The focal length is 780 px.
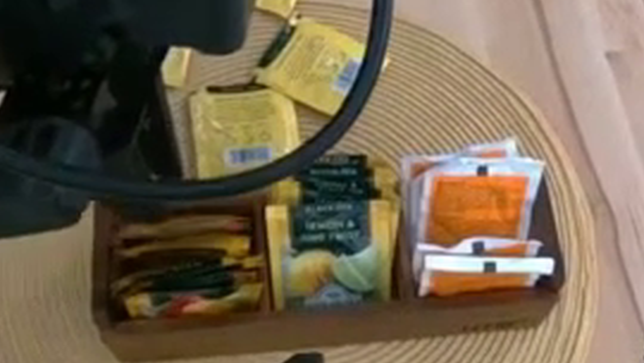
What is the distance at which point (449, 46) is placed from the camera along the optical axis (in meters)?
0.550

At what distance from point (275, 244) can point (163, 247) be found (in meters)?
0.057

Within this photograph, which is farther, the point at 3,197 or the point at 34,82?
the point at 34,82

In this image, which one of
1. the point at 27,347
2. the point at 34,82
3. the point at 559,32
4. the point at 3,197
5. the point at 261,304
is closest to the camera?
the point at 3,197

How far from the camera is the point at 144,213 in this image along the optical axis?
0.410 meters

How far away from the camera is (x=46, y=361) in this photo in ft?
1.445

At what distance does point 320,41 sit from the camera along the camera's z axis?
54.6 centimetres

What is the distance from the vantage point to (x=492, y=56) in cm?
54.9

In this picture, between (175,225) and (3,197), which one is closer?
(3,197)

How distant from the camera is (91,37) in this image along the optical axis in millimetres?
295

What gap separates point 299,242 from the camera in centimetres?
41.8

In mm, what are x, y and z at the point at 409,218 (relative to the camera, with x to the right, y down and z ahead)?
(48, 20, 419)

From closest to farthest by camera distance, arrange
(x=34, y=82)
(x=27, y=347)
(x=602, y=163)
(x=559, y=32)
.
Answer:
(x=34, y=82), (x=27, y=347), (x=602, y=163), (x=559, y=32)

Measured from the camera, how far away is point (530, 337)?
444 mm

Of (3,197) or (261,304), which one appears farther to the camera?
(261,304)

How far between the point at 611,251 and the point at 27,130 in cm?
35.0

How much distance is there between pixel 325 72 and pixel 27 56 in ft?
0.864

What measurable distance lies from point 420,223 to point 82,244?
0.666 ft

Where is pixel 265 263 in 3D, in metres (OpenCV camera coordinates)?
(-0.028, 0.043, 0.412)

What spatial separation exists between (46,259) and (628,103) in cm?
39.1

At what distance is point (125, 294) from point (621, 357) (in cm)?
28.3

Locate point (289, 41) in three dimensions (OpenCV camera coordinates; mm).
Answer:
(-20, -93, 546)

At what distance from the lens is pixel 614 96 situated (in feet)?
1.751
